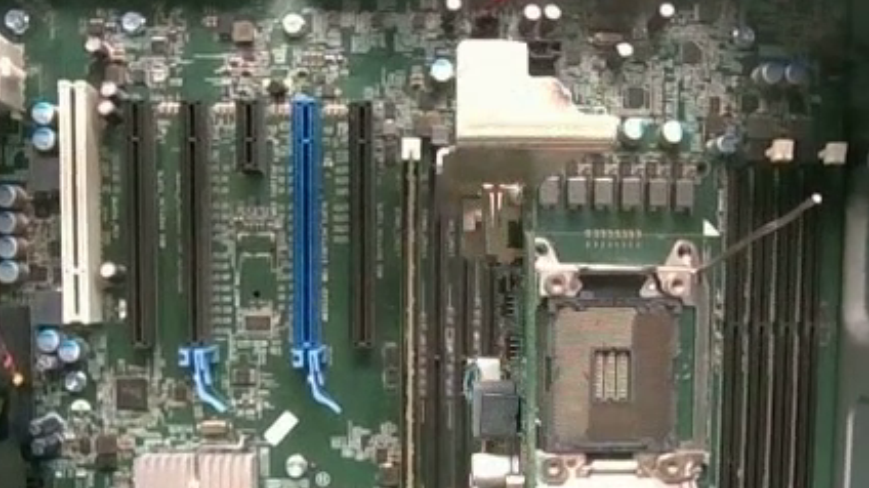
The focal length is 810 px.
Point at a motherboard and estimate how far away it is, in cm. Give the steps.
Location: (277, 318)
Edges: (36, 360), (833, 331)
Size in pixels = √((833 - 36)² + (360 - 331)²) = 798 px
Actual size ≈ 30.1 cm
Distance = focal length · actual size / size in pixels = 810 · 30.1 / 798 = 30.6 cm
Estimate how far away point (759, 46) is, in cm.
30.8
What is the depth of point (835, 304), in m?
0.315
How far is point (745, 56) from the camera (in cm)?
30.8
